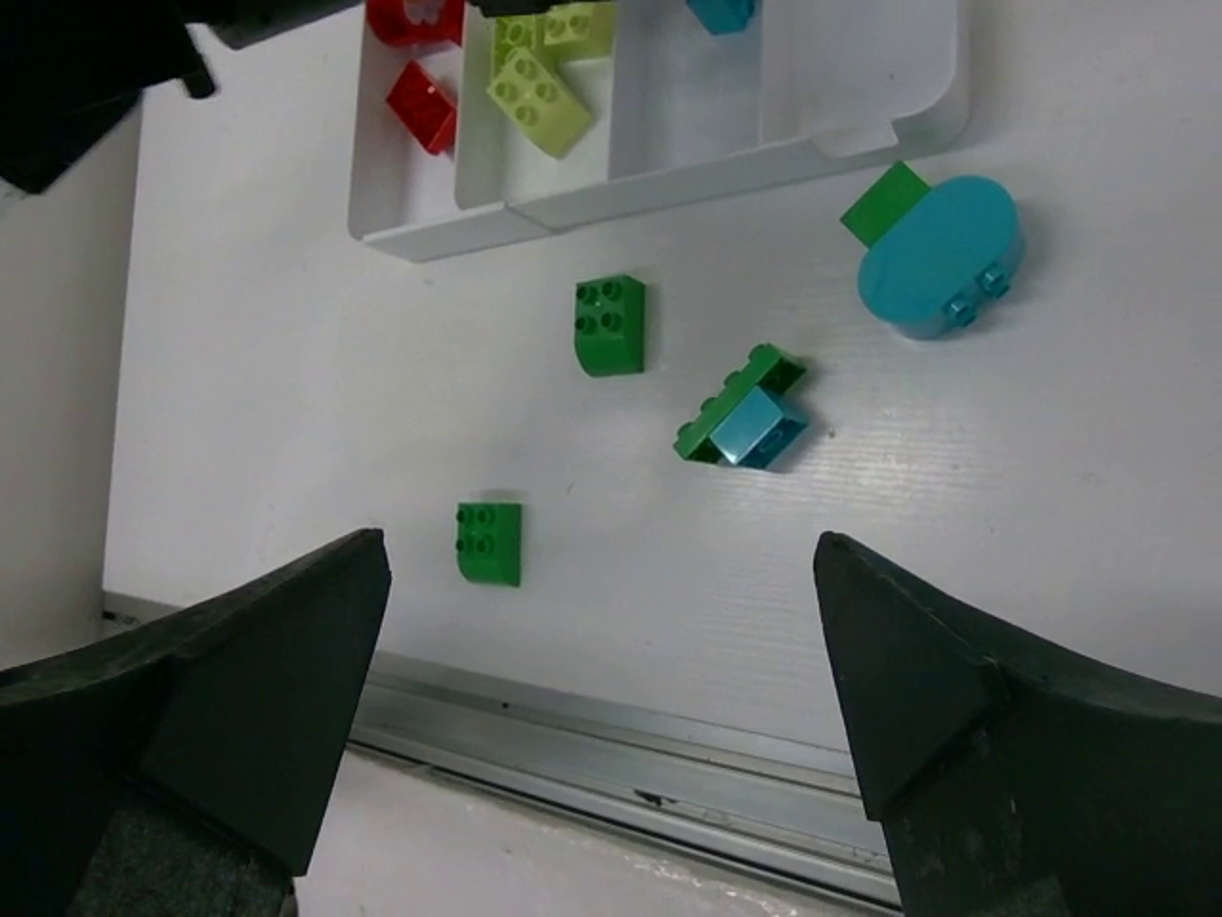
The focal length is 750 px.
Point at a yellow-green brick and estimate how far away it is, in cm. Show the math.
Location: (527, 90)
Opposite edges: (503, 67), (576, 140)
Size in the image = sqrt((576 - 503)^2 + (140 - 67)^2) = 103 px
Real size: about 5.3 cm
Depth = focal length * real size / size in the image = 750 * 5.3 / 103 = 38.6 cm
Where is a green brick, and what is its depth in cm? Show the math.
Location: (489, 526)
Opposite edges: (488, 503), (488, 583)
Size in the image = 583 - 503 = 80 px
Real size: about 4.6 cm
Depth = focal length * real size / size in the image = 750 * 4.6 / 80 = 43.1 cm
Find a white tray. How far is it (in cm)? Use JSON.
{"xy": [829, 86], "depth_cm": 34.0}
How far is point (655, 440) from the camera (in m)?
0.381
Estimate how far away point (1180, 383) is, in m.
0.263
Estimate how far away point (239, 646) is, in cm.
9.4
